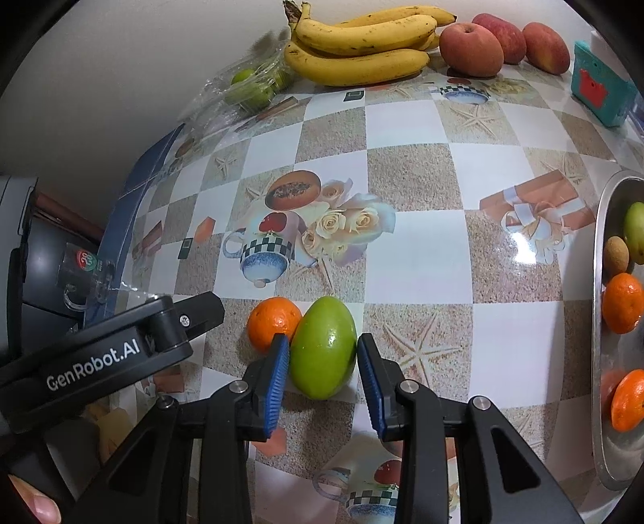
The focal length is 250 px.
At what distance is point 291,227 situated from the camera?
0.605 feet

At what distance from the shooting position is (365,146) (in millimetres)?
178

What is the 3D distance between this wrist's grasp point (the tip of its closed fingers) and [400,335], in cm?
4.5

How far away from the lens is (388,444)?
115mm

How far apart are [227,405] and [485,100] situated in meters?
0.284

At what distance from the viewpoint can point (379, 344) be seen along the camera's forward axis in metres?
0.137

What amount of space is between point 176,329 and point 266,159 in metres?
0.208

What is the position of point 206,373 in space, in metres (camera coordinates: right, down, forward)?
(-0.096, 0.081, 0.180)

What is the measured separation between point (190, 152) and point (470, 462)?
1.440ft

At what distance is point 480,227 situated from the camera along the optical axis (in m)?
0.128

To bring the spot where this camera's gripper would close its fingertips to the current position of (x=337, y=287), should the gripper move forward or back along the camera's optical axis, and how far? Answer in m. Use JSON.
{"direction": "forward", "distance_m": 0.028}

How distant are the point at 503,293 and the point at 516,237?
0.124 ft

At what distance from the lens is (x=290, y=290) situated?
0.558 feet

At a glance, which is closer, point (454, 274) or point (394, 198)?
point (454, 274)

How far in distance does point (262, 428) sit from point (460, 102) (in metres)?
0.265

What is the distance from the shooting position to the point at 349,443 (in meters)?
0.123

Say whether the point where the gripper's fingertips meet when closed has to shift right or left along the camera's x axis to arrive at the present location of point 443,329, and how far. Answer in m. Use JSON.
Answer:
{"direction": "right", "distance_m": 0.068}

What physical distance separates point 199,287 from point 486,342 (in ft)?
0.752

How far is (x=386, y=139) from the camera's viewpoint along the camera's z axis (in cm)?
17.2

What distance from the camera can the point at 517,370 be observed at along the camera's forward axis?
0.098 meters

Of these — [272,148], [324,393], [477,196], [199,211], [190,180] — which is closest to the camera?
[324,393]

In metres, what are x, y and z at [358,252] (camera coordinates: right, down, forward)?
(0.024, -0.016, 0.158)

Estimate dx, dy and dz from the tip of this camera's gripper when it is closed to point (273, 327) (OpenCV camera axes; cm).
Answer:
(-2.7, -0.9, 0.4)

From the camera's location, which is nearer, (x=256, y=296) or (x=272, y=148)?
(x=256, y=296)

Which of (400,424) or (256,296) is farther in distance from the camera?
(256,296)

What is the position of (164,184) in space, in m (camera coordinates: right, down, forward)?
(-0.244, -0.145, 0.309)

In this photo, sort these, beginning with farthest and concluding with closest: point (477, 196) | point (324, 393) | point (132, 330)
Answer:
point (477, 196) > point (324, 393) > point (132, 330)
